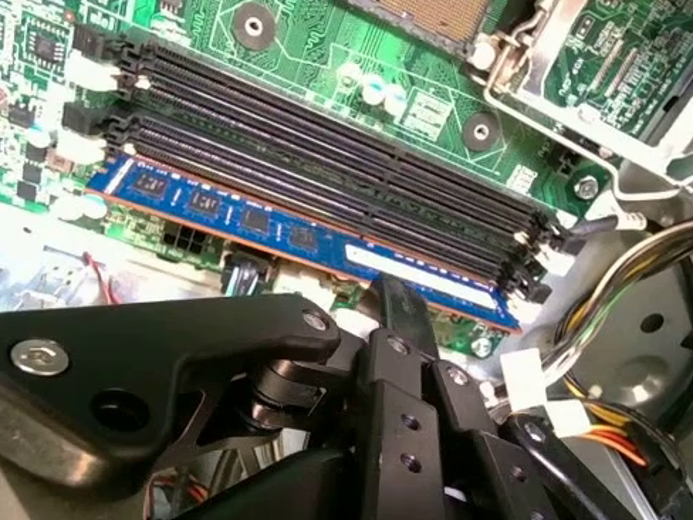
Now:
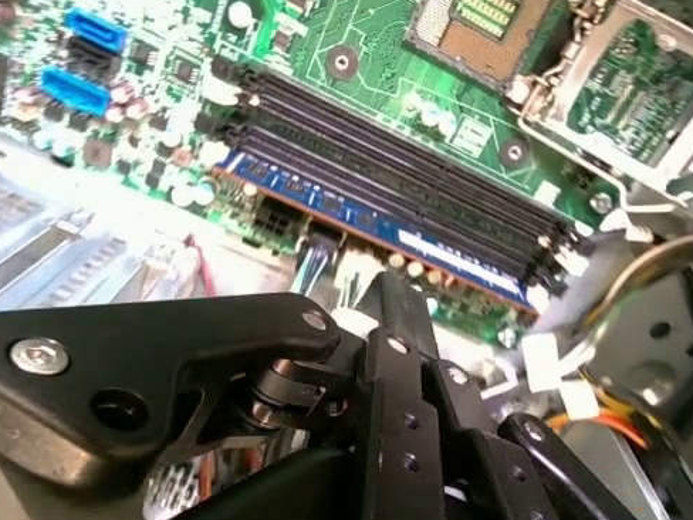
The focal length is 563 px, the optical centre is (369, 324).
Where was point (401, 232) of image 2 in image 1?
[348, 246]
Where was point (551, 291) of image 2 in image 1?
[532, 298]
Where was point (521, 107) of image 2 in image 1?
[487, 75]
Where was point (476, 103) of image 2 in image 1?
[430, 72]
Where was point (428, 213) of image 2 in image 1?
[379, 213]
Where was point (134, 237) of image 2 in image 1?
[16, 261]
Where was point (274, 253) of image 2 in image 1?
[197, 268]
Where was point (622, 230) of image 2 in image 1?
[612, 219]
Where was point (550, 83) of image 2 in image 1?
[522, 42]
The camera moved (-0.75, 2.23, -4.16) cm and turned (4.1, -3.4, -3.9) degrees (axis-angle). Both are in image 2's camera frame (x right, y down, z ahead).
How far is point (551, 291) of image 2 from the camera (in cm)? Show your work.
Same point in image 1: (532, 298)
Lens distortion: small
With the camera's turn undone = (532, 298) rotated by (-4.1, 3.4, 3.9) degrees = (569, 351)
Shift in y = 351 - 291 = 60 px
Pixels from centre = 351 - 324 = 27 px
Depth = (focal length × move down - pixels from centre × move ahead) / shift = (563 × 2.23 - 27 × (-4.16)) / 60 = (1255.49 - (-112.32)) / 60 = 1367.81 / 60 = 22.8 cm
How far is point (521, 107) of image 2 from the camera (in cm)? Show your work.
Same point in image 1: (487, 75)
Lens distortion: small
With the camera's turn undone = (487, 75) rotated by (-4.1, 3.4, 3.9) degrees = (534, 128)
Shift in y = 128 - 107 = 21 px
Pixels from centre = 128 - 324 = -196 px
Depth = (focal length × move down - pixels from centre × move ahead) / shift = (563 × 2.23 - (-196) × (-4.16)) / 21 = (1255.49 - 815.36) / 21 = 440.13 / 21 = 21.0 cm
